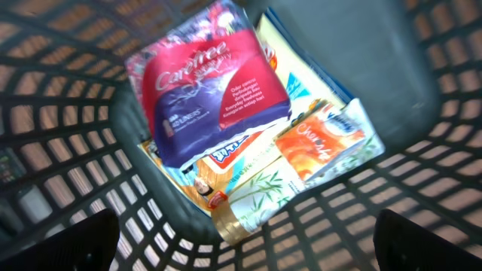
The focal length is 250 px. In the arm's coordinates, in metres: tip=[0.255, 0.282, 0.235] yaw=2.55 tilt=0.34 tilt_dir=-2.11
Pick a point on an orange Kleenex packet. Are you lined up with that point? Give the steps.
Orange Kleenex packet: pixel (327, 135)
Spot straight below the gripper: (244, 148)
Gap right in the image ~ 0.083 m
Gap up in the image ~ 0.017 m
Image right, in the arm's axes = (cos(yaw), sin(yaw)) = (cos(2.55), sin(2.55)) = (-0.830, 0.558)
Image up, in the arm's axes = (-sin(yaw), cos(yaw)) = (-0.558, -0.830)
Move = gap right * image right + gap up * image up = 0.083 * (-0.830, 0.558) + 0.017 * (-0.558, -0.830) = (-0.078, 0.032) m
Goal = tip + move = (0.255, 0.282) + (-0.078, 0.032) = (0.177, 0.314) m
Length of the move = sqrt((-0.078)**2 + 0.032**2) = 0.084 m
Lined up (within 0.02 m)? 0.084 >= 0.02, so no
